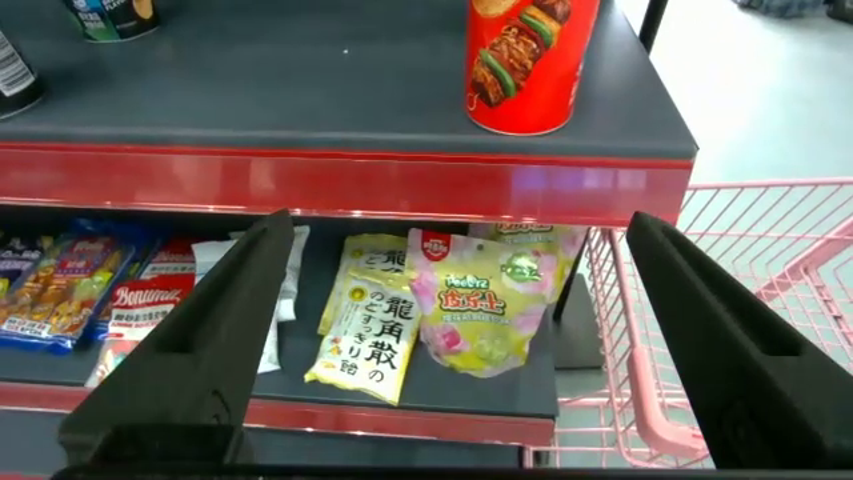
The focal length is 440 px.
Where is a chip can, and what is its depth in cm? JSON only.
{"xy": [113, 20], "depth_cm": 35.2}
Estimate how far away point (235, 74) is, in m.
0.318
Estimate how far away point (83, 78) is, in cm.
32.2
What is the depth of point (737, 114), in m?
1.999
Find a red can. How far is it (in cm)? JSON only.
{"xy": [528, 34], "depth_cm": 20.7}
